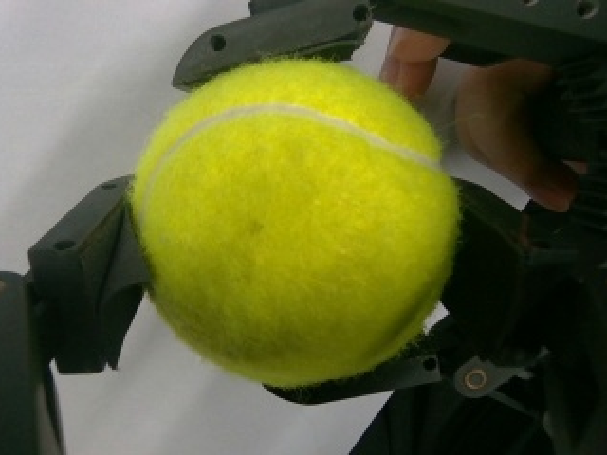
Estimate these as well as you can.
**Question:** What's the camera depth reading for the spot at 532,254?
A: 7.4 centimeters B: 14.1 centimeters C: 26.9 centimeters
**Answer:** A

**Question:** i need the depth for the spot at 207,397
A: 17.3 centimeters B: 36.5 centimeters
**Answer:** A

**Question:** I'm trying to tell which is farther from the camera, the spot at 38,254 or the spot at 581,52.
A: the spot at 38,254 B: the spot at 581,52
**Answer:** B

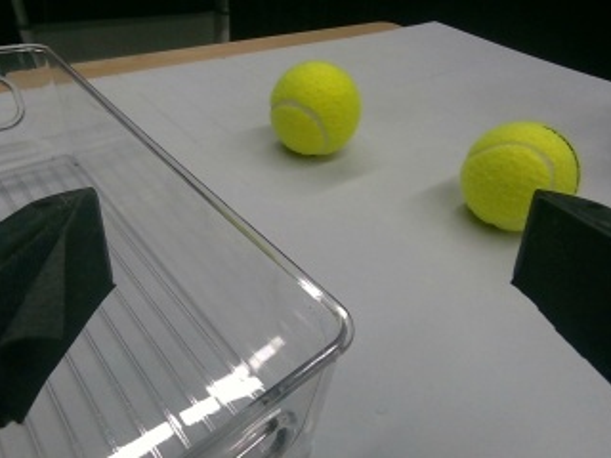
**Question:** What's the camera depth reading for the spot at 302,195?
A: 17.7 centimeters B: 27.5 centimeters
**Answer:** B

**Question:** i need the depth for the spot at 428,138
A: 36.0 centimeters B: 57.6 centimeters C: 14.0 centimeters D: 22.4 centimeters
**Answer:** A

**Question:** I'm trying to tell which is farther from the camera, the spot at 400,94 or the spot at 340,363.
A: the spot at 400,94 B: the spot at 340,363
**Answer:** A

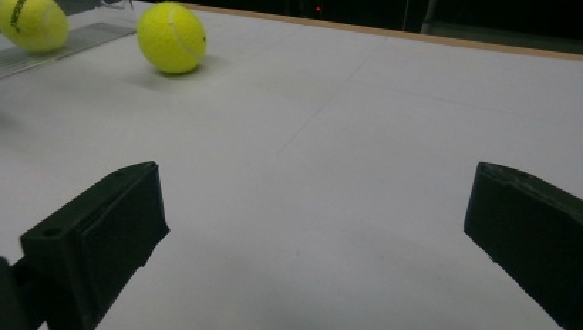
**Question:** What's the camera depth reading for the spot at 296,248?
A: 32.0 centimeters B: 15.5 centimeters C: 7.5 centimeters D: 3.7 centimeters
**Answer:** B

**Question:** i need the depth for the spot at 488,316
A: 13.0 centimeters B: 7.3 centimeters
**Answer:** A

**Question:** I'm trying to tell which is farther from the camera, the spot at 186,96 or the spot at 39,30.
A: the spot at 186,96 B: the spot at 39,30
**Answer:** B

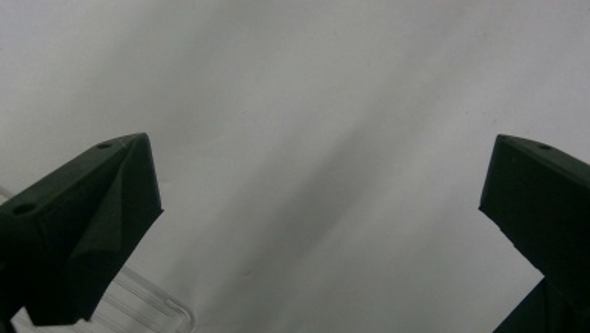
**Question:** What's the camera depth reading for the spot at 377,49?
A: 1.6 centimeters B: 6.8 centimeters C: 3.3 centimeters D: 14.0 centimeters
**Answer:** D

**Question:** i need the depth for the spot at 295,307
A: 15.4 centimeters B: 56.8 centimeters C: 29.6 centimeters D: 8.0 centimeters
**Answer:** A

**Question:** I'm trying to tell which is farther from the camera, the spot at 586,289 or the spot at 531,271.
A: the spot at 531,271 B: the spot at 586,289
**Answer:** A

